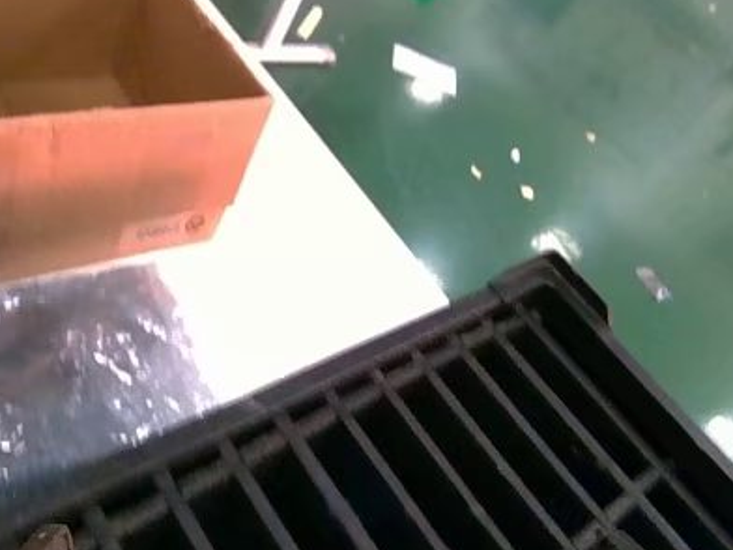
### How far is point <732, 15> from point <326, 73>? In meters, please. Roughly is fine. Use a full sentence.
As the crow flies, point <732, 15> to point <326, 73> is 3.8 m.

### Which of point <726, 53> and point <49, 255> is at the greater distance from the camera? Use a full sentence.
Between point <726, 53> and point <49, 255>, the greater distance from the camera belongs to point <726, 53>.

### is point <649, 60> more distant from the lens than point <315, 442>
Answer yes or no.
yes

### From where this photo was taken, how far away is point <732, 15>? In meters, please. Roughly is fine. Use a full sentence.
The range from the camera to point <732, 15> is 5.0 m.

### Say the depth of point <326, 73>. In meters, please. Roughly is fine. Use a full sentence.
Along the camera's viewing axis, point <326, 73> is 2.3 m out.

